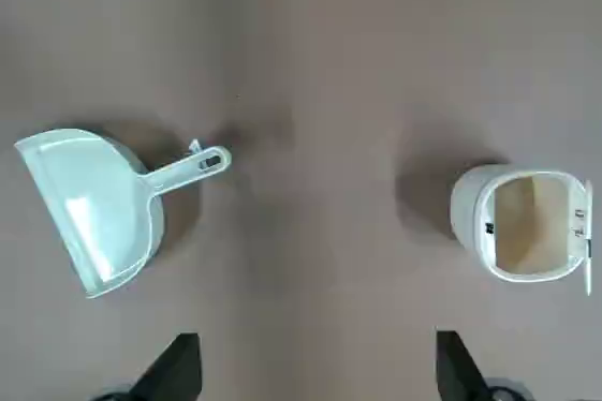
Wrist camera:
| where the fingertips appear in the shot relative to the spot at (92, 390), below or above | Above |
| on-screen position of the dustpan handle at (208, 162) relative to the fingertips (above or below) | Above |
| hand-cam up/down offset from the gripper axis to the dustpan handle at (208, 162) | Up: 48 mm |
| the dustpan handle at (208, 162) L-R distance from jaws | Left: 160 mm |
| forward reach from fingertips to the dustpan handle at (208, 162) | 363 mm |
